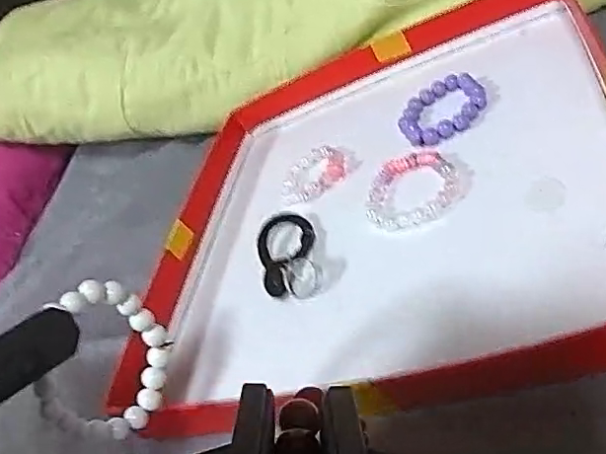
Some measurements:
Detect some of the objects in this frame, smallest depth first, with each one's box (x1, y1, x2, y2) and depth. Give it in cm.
- pink and clear bracelet: [367, 149, 465, 231]; 31.3 cm
- black hair tie: [257, 213, 317, 299]; 31.7 cm
- purple bead bracelet: [399, 73, 488, 147]; 34.5 cm
- pink and clear bracelet: [281, 145, 351, 204]; 37.6 cm

